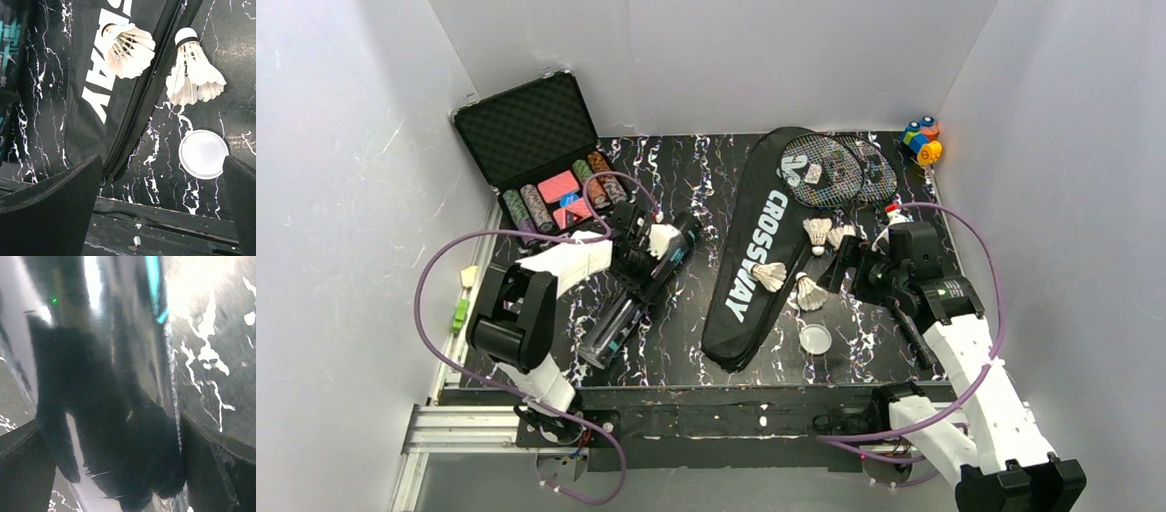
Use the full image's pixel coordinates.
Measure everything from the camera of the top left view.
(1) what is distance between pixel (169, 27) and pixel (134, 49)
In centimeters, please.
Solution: Just about 5.1 cm.
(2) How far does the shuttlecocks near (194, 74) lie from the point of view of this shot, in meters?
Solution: It's 0.228 m away.
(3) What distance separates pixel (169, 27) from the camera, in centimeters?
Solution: Roughly 28.2 cm.
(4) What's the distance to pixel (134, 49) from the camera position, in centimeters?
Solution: I'd estimate 29.0 cm.
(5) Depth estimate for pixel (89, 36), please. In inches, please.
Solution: Approximately 13.7 in.
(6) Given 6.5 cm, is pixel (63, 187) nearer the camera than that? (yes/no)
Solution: No.
